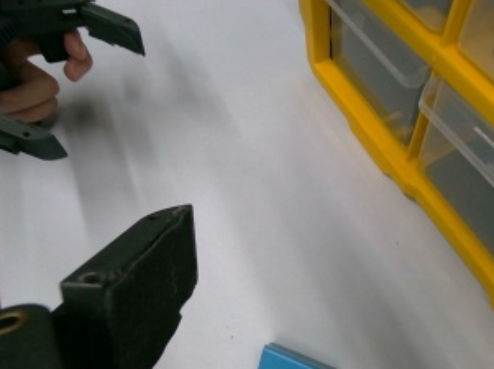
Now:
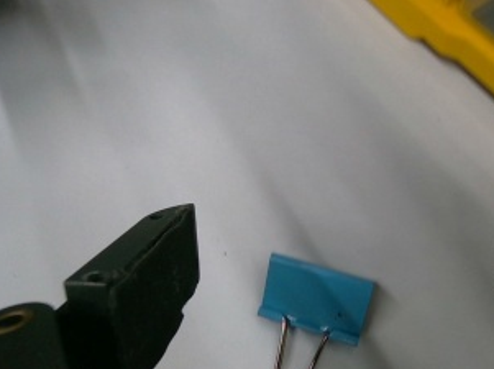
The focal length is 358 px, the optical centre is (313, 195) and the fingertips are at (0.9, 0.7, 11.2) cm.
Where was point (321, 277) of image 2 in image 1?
[297, 366]
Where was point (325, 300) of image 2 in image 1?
out of view
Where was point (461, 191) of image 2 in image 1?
[407, 305]
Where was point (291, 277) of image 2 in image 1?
[276, 364]
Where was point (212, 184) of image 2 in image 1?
[227, 281]
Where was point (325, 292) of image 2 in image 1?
out of view
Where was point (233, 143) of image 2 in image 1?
[244, 249]
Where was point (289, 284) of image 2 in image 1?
out of view
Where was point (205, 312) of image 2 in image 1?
out of view
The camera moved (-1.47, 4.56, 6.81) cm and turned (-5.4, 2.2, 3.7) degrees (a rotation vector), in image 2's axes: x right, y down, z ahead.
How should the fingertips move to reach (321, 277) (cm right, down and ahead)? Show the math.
In image 1: (297, 366)
Lens distortion: small
Corrected for the turn = (297, 366) rotated by (5.4, -2.2, -3.7) degrees = (294, 328)
Parallax in y = 328 − 277 = 51 px
Pixels from centre = 328 − 195 = 133 px
Depth = (focal length × move down − pixels from centre × move ahead) / parallax = (358 × 4.56 − 133 × 6.81) / 51 = (1632.48 − 905.73) / 51 = 726.75 / 51 = 14.2 cm
Right of the camera = (x − centre x) × depth / focal length = (321 − 313) × 14.2 / 358 = 0.3 cm
Down from the camera = (y − centre y) × depth / focal length = (277 − 195) × 14.2 / 358 = 3.3 cm
Offset = (right, down, depth) − fingertips = (0.3, 3.3, 14.2) − (0.9, 0.7, 11.2) = (-0.6, 2.6, 3.0) cm
Would the fingertips close on that exact spot? no
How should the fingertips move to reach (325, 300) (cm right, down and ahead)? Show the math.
In image 1: out of view, so can't triangulate
Estimated depth ≈ 13.9 cm
Right of the camera = (x − centre x) × depth / focal length = (325 − 313) × 13.9 / 358 = 0.5 cm
Down from the camera = (y − centre y) × depth / focal length = (300 − 195) × 13.9 / 358 = 4.1 cm
Offset = (right, down, depth) − fingertips = (0.5, 4.1, 13.9) − (0.9, 0.7, 11.2) = (-0.4, 3.4, 2.7) cm
Would the fingertips close on that exact spot? no
